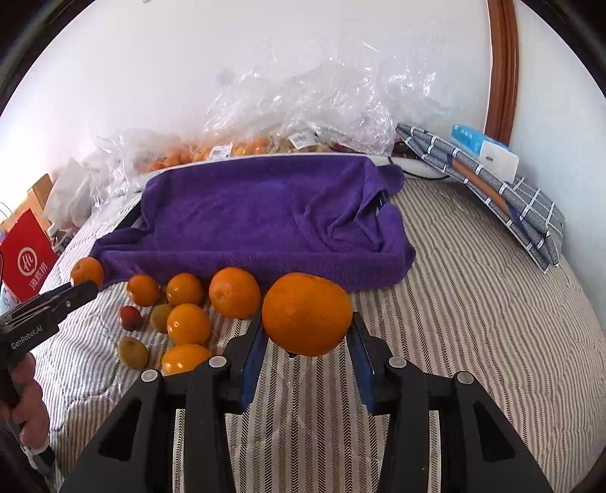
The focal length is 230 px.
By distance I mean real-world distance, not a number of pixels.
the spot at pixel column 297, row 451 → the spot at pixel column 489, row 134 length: 28 inches
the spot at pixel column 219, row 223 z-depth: 10 inches
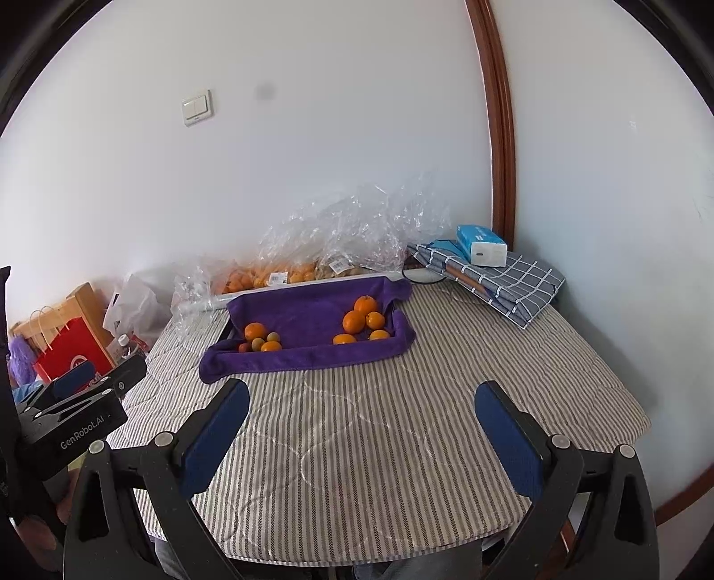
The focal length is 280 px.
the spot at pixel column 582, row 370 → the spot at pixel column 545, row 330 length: 4 inches
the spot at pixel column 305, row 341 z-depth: 19 inches
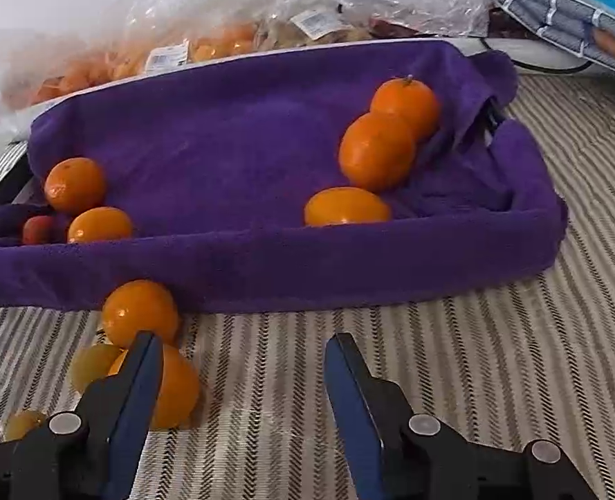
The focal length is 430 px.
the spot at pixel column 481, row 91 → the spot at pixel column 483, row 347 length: 6 inches
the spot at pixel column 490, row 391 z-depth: 6 inches
